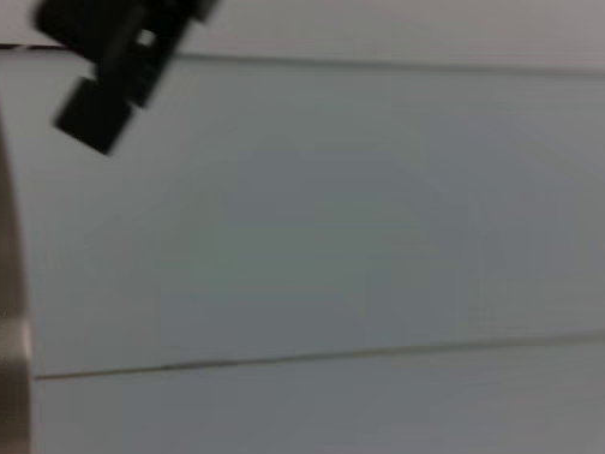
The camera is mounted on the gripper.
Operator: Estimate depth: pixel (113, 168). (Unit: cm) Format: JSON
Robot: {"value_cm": 67.1}
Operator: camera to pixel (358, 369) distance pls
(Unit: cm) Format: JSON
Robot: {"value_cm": 56.4}
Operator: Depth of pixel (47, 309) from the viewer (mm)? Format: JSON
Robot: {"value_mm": 557}
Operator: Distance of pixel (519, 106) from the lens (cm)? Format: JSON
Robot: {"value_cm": 84.9}
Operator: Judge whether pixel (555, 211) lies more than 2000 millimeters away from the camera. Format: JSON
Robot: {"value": false}
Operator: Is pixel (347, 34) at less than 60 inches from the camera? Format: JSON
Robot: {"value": true}
